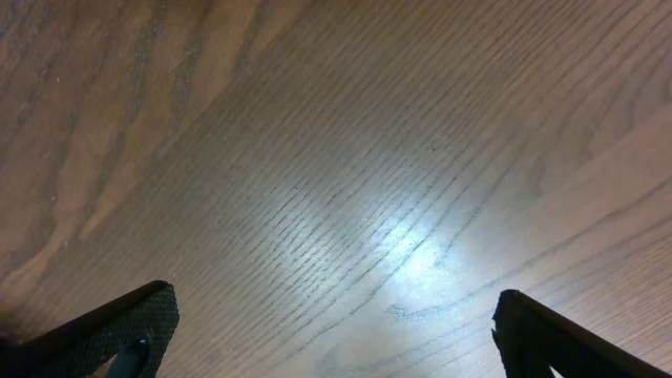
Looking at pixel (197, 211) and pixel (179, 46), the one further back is pixel (197, 211).
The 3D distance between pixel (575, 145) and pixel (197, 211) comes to 23.2 cm.
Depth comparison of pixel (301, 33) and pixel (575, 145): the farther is pixel (575, 145).
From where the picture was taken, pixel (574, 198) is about 21.8 cm away.
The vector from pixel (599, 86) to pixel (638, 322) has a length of 20.1 cm.
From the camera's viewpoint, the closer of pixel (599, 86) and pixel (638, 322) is pixel (599, 86).
